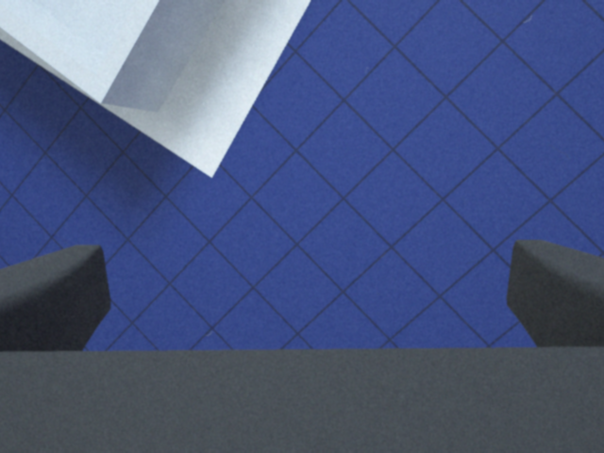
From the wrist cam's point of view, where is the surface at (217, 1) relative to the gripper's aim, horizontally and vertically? 38 millimetres left, then 70 millimetres up
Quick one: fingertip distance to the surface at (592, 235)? 140 millimetres
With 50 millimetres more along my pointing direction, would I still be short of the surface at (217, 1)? yes
